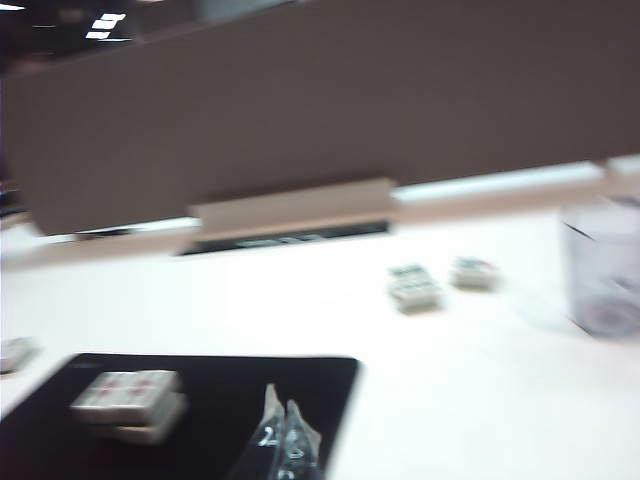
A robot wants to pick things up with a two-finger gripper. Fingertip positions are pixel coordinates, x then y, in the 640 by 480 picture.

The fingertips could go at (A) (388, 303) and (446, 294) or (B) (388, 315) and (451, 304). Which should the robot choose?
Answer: A

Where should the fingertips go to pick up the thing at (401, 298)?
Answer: [[383, 295], [441, 284]]

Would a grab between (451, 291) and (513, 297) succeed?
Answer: No

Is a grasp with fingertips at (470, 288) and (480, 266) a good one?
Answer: Yes

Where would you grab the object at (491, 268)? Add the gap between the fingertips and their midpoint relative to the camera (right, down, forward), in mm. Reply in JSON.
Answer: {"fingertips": [[444, 279], [505, 277]], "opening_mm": 64, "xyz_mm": [166, 44, 510]}

